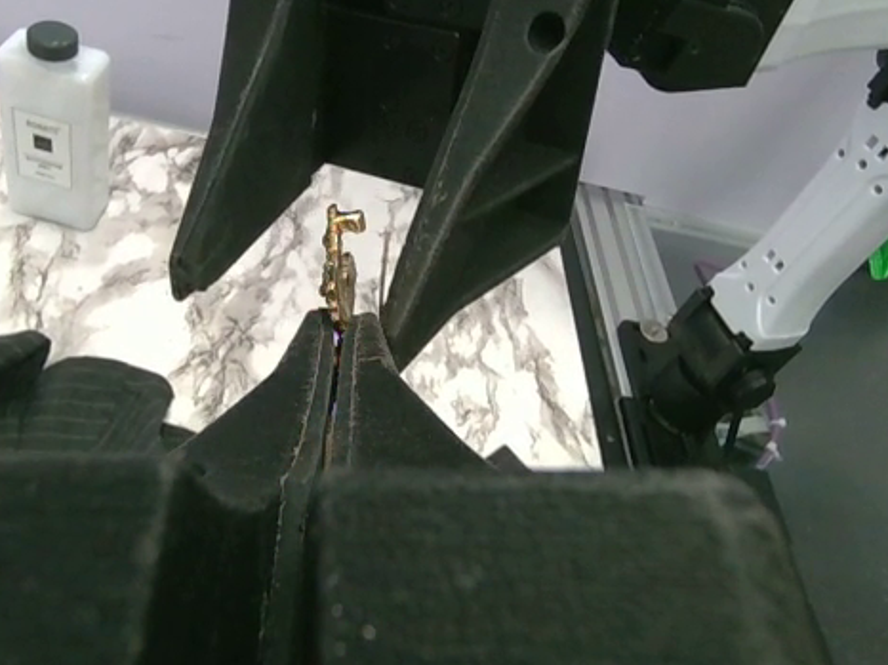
Picture the camera frozen in place: which way must the white bottle move to reach the horizontal centre of the image?
[A] right [B] left
[A]
Does the white bottle have a width above 14 centimeters?
[A] Yes [B] No
[B]
